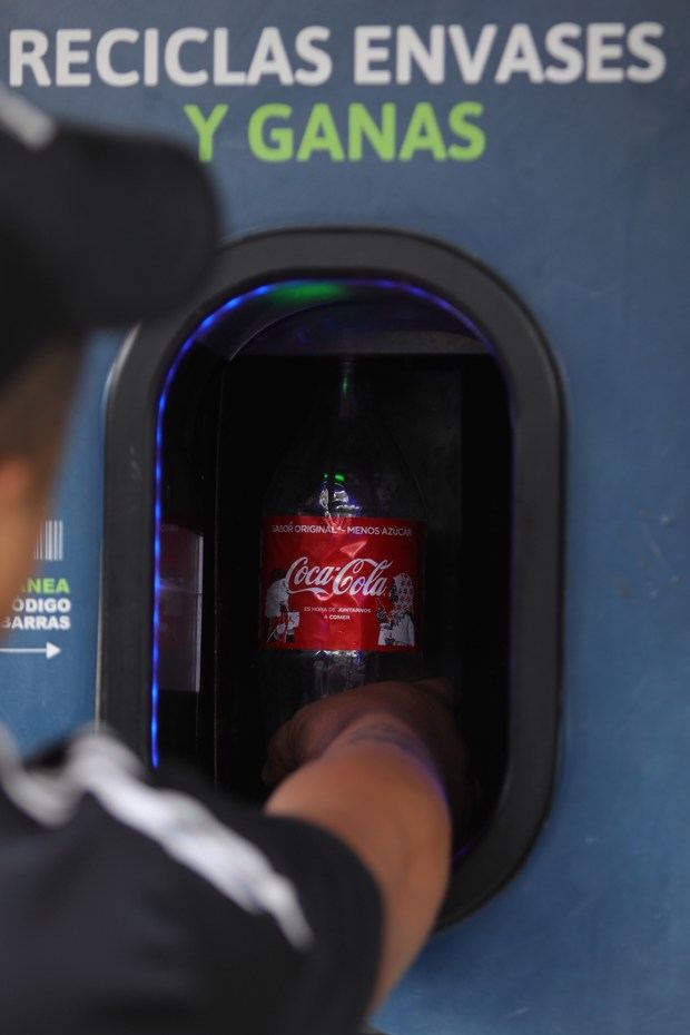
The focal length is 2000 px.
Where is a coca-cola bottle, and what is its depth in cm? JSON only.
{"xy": [339, 555], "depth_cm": 123.0}
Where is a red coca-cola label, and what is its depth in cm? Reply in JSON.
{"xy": [341, 583], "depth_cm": 122.8}
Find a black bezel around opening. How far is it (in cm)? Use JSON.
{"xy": [526, 506], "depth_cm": 111.0}
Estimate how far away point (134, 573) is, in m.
1.136
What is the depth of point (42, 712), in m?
1.158
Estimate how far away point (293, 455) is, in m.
1.358
